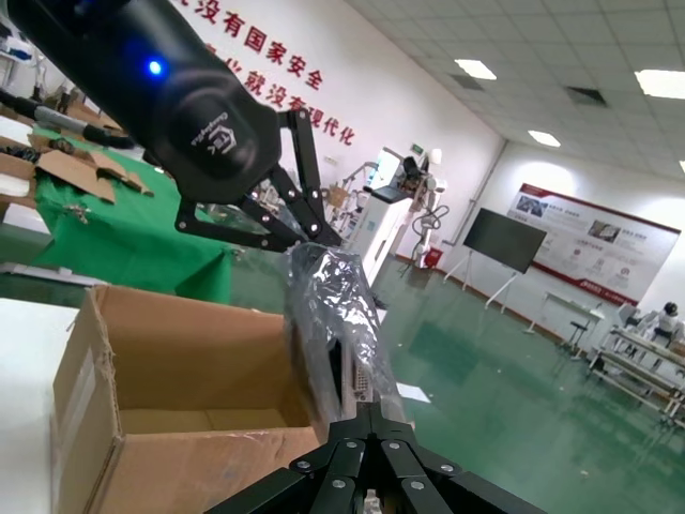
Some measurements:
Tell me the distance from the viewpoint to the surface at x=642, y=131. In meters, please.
Around 5.257 m.

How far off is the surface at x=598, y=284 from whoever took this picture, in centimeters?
Around 612.6 cm.

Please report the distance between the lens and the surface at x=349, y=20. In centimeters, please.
Around 598.8 cm.

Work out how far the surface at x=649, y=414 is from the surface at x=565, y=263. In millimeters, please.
Around 2375 mm.

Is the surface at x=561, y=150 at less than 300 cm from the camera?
No.

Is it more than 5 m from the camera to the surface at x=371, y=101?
Yes.

